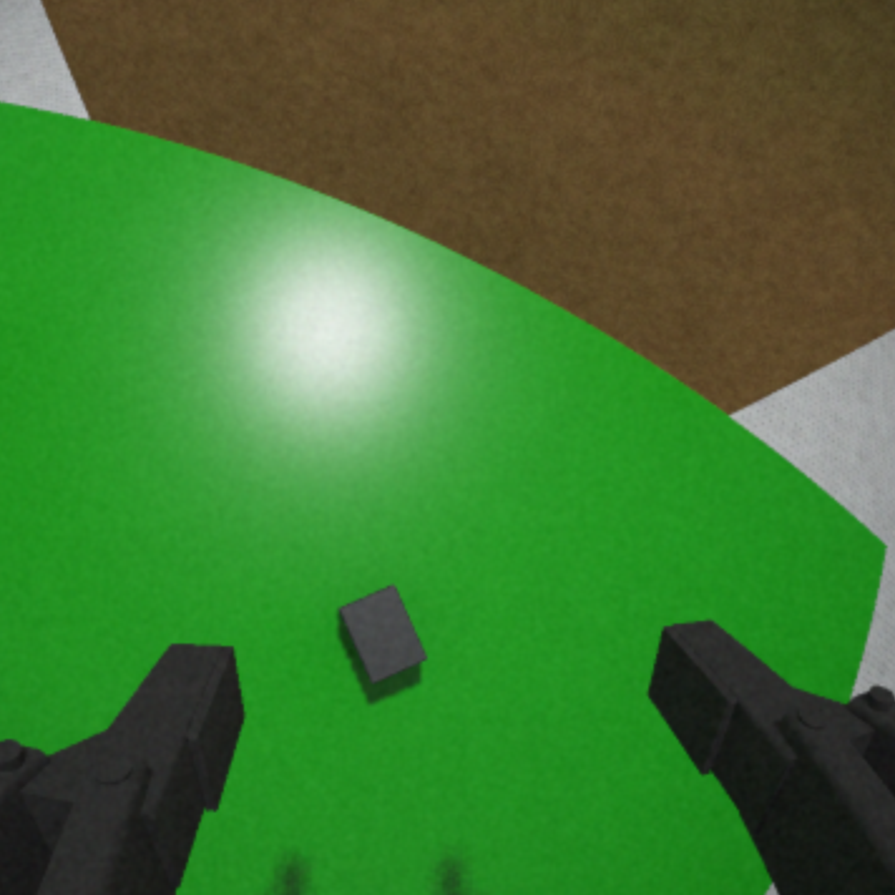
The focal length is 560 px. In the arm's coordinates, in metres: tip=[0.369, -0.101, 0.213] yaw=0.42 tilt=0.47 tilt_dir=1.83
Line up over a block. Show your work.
Block: pixel (383, 634)
Spot straight below the gripper: (369, 624)
Error right in the picture ≈ 0.006 m
Error up in the picture ≈ -0.005 m
Picture right, in the arm's axes = (cos(yaw), sin(yaw)) = (cos(0.42), sin(0.42)) = (0.913, 0.408)
Picture up, in the arm's axes = (-sin(yaw), cos(yaw)) = (-0.408, 0.913)
Move = error right × picture right + error up × picture up = 0.006 × (0.913, 0.408) + (-0.005) × (-0.408, 0.913) = (0.008, -0.002) m
New position = tip + move = (0.369, -0.101) + (0.008, -0.002) = (0.377, -0.103) m
Length of the move = √(0.008² + (-0.002)²) = 0.008 m
Lined up to begin with (within 0.02 m)? 0.008 < 0.02, so yes
